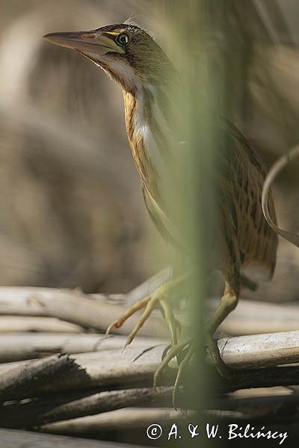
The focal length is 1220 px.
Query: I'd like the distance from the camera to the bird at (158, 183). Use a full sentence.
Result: Judging by eye, the bird at (158, 183) is 84.1 cm from the camera.
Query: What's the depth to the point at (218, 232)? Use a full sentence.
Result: The estimated depth of the point at (218, 232) from the camera is 84.5 cm.
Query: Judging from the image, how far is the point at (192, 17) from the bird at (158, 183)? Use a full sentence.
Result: In the real scene, the point at (192, 17) and the bird at (158, 183) are separated by 21.5 cm, point to point.
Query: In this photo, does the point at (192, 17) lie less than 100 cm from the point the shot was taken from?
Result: yep
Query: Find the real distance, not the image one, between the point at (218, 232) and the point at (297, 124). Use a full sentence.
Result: The actual distance between the point at (218, 232) and the point at (297, 124) is close to 13.3 cm.
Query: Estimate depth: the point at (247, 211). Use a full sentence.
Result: The point at (247, 211) sits 87.3 cm from the camera.
